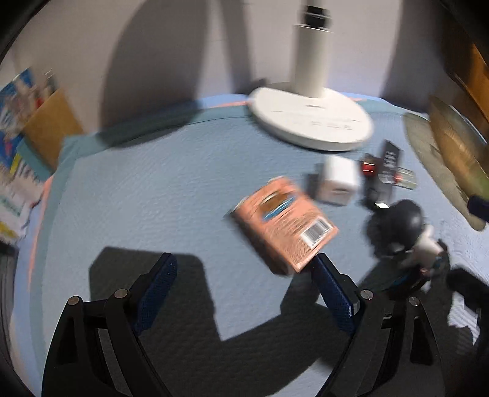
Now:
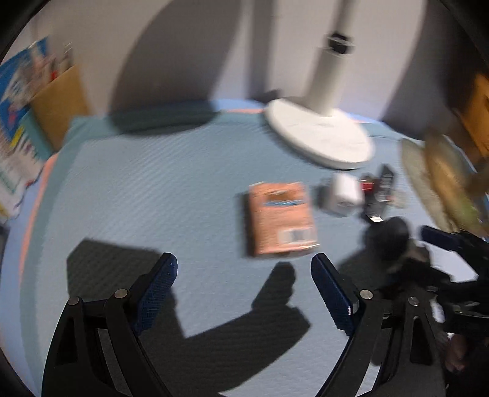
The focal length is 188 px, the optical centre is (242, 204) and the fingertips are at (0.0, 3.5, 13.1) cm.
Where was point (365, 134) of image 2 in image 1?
[361, 112]
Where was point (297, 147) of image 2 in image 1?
[285, 134]
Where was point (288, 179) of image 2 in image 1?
[275, 171]
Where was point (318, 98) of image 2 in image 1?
[303, 79]
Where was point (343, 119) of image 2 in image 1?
[335, 99]
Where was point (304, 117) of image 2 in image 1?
[289, 102]
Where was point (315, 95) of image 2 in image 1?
[300, 77]
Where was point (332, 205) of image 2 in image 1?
[327, 194]
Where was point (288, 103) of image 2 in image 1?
[272, 90]
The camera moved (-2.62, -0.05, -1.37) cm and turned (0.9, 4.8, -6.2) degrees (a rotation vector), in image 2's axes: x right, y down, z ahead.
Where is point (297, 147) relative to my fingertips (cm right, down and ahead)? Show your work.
Match in image 1: (285, 134)
Lens distortion: small
Corrected for the turn = (285, 134) rotated by (-0.9, -4.8, 6.2) degrees = (275, 143)
Parallax in x = 275 - 297 = -22 px
Pixels from centre = 275 - 242 = 33 px
Depth = (focal length * move right - pixels from centre * move ahead) / parallax = (188 * (-2.62) - 33 * (-1.37)) / (-22) = (-492.56 - (-45.21)) / (-22) = -447.35 / (-22) = 20.3 cm
Right of the camera ≈ 6.4 cm
Down from the camera ≈ -6.6 cm
From the fingertips = (right, down, depth) - fingertips = (6.4, -6.6, 20.3) - (0.0, 3.5, 13.1) = (6.4, -10.1, 7.2) cm
Would the fingertips close on that exact spot? no
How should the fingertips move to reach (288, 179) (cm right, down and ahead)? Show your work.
Match in image 1: (275, 171)
Lens distortion: small
Corrected for the turn = (275, 171) rotated by (-0.9, -4.8, 6.2) degrees = (262, 177)
Parallax in x = 262 - 288 = -26 px
Pixels from centre = 262 - 242 = 20 px
Depth = (focal length * move right - pixels from centre * move ahead) / parallax = (188 * (-2.62) - 20 * (-1.37)) / (-26) = (-492.56 - (-27.4)) / (-26) = -465.16 / (-26) = 17.9 cm
Right of the camera = (x - centre x) * depth / focal length = (288 - 242) * 17.9 / 188 = 4.4 cm
Down from the camera = (y - centre y) * depth / focal length = (179 - 204) * 17.9 / 188 = -2.4 cm
From the fingertips = (right, down, depth) - fingertips = (4.4, -2.4, 17.9) - (0.0, 3.5, 13.1) = (4.4, -5.9, 4.8) cm
Would the fingertips close on that exact spot? no
